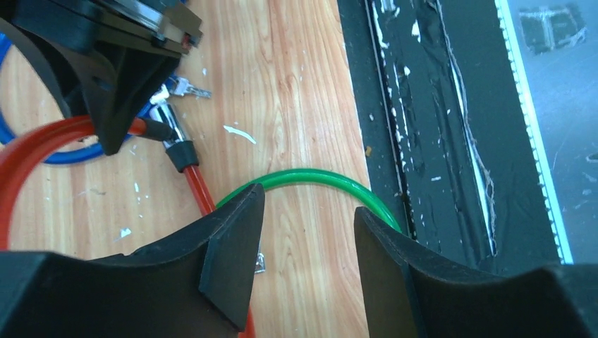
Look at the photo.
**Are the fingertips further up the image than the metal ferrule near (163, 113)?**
nope

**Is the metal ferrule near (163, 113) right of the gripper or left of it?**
left

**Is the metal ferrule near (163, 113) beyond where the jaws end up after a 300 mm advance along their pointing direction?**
nope

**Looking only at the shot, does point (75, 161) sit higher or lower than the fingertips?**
higher

